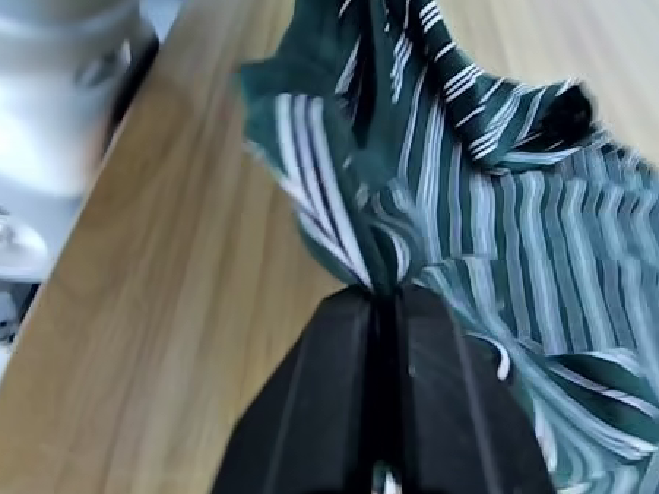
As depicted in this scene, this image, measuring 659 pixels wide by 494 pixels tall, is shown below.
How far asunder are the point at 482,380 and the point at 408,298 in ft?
0.070

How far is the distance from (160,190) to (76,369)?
0.246 ft

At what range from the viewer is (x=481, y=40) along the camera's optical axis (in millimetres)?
365

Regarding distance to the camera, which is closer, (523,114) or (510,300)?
(510,300)

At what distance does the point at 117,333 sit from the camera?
0.146m

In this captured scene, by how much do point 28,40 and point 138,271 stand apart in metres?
0.082

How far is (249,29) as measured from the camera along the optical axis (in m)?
0.259

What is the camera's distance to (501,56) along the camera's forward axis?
0.363 metres

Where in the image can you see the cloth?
(335, 215)

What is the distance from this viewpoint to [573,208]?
27.2 centimetres

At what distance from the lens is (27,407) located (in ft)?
0.412

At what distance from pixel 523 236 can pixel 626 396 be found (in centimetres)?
9.3

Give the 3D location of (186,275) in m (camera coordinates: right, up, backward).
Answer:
(-0.053, -0.011, -0.166)

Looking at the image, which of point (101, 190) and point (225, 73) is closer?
point (101, 190)

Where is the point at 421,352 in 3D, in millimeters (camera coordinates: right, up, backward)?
(14, -16, -67)

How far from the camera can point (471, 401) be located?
60 mm

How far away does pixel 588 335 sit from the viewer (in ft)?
0.698

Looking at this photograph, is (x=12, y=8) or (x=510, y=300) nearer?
(x=12, y=8)
